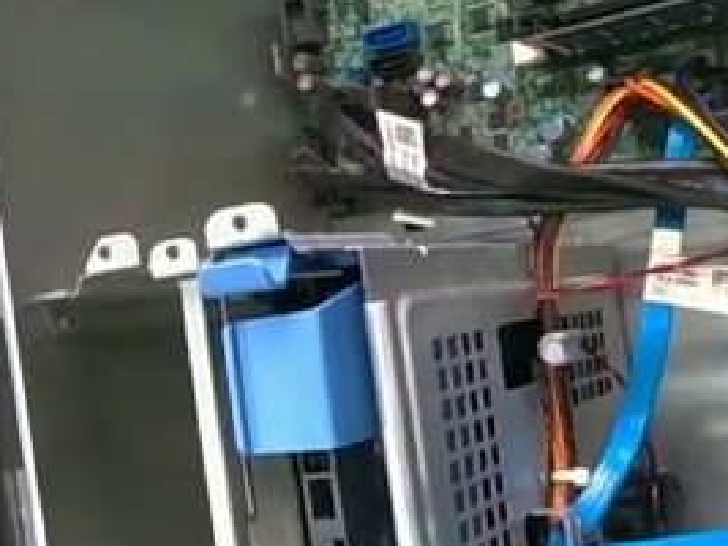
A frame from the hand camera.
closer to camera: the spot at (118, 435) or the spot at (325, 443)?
The spot at (325, 443)

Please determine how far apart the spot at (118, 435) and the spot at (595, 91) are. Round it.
17 centimetres

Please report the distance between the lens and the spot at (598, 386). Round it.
29 centimetres

